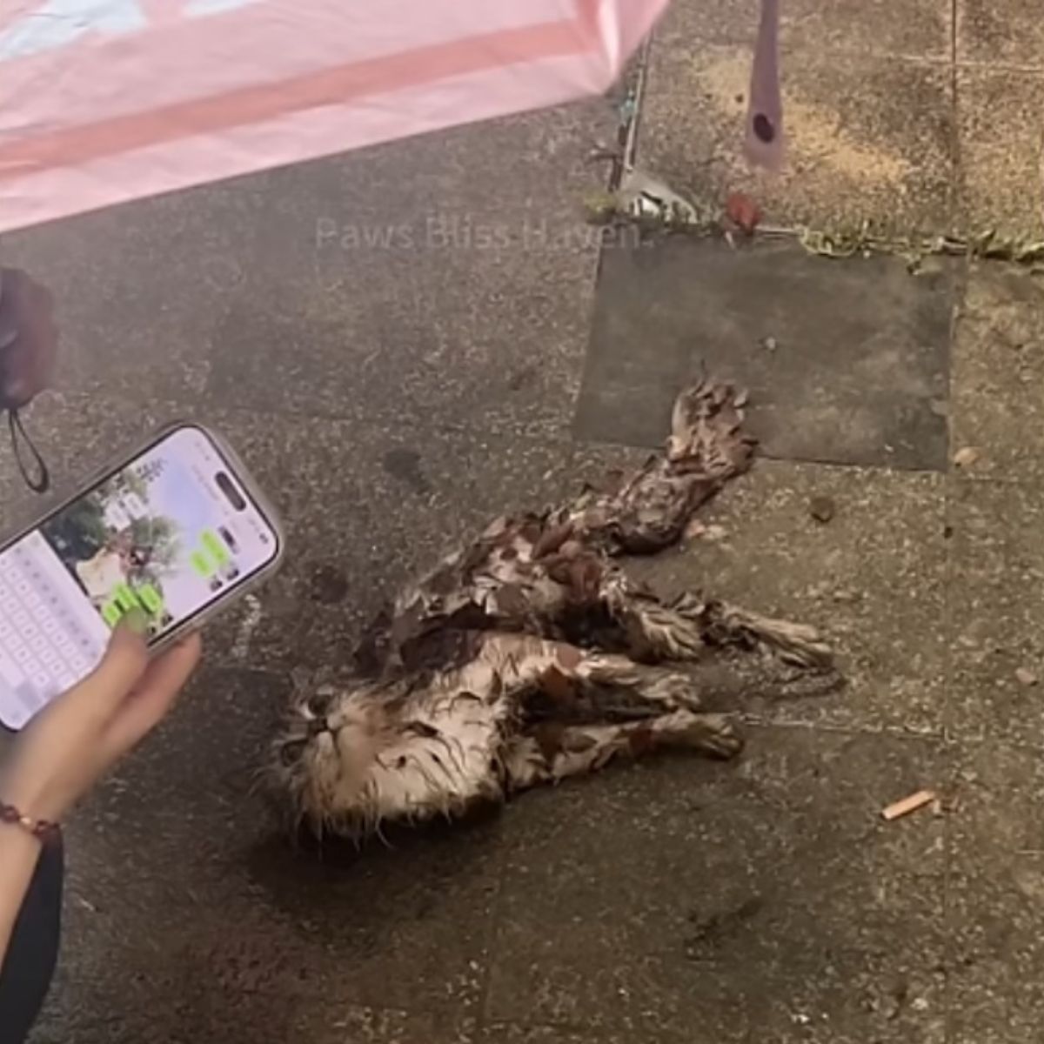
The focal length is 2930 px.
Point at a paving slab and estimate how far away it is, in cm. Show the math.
Location: (777, 349)
Opposite edges: (595, 324), (946, 371)
Apparent size = √((946 - 595)² + (371 - 324)²) = 354 px
True size ≈ 37.0 cm
Depth = focal length × true size / apparent size = 2930 × 37.0 / 354 = 306.2 cm
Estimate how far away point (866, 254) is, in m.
3.137
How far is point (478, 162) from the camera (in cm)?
326.9
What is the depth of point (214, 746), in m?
2.805
